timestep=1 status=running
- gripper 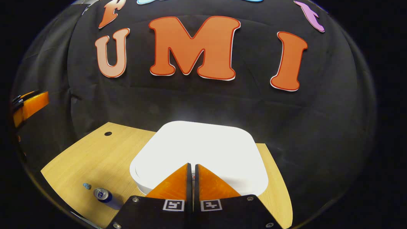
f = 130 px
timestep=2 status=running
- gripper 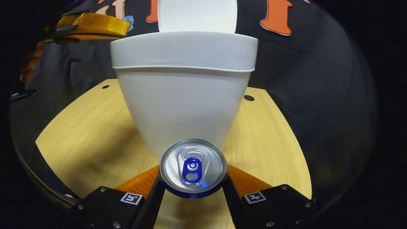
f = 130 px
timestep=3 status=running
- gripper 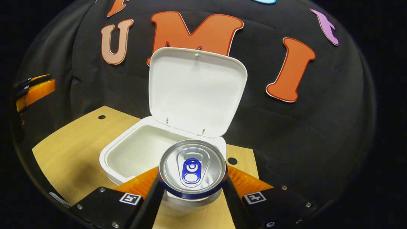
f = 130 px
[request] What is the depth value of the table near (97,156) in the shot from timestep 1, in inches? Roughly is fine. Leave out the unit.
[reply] 16
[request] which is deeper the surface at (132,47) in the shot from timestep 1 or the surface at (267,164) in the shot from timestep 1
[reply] surface at (267,164) in the shot from timestep 1
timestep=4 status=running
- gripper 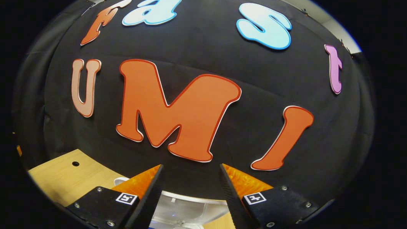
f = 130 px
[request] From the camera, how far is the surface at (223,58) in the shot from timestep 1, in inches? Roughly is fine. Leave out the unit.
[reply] 16
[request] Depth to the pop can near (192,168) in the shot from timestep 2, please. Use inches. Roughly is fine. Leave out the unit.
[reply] 4
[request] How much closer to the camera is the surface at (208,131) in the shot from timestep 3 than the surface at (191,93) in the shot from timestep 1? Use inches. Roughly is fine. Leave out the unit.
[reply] 10
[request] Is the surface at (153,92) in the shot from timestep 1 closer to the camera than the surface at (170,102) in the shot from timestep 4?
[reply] no
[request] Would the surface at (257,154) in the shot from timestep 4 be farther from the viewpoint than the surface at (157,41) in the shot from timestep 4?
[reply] yes
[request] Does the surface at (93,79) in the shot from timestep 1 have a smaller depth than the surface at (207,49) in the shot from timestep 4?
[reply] no
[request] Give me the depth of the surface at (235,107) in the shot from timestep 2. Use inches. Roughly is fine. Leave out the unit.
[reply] 7
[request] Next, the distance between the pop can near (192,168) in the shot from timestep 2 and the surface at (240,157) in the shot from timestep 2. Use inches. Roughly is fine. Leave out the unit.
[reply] 9
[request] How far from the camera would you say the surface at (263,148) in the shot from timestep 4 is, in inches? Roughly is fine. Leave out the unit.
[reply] 14
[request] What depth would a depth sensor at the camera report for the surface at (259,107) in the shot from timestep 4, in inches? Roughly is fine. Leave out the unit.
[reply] 12
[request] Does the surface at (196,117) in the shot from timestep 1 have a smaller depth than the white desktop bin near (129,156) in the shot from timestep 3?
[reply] no
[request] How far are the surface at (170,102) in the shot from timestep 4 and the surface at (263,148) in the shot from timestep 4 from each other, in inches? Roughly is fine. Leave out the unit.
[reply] 13
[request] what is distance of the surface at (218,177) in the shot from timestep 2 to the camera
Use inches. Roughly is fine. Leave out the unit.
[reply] 4
